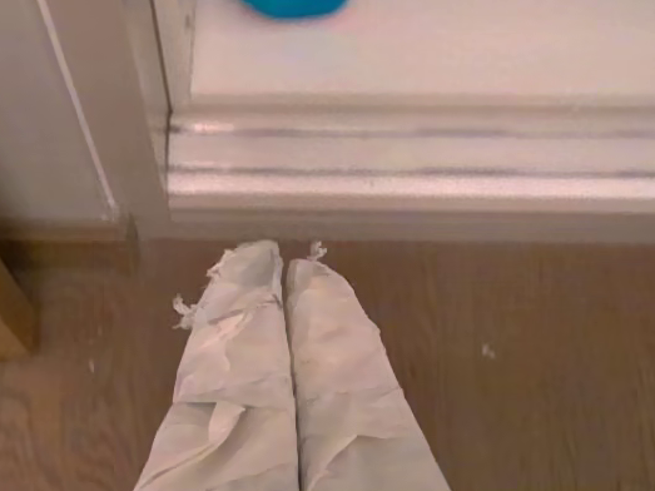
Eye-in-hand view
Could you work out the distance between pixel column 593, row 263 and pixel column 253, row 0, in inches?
approx. 15.2 in
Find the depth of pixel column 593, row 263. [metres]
approx. 0.786 m
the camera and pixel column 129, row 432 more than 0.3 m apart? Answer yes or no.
yes
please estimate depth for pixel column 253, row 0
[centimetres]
approx. 74.1 cm
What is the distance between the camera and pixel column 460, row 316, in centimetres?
approx. 75.3 cm
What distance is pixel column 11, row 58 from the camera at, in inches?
approx. 19.9 in
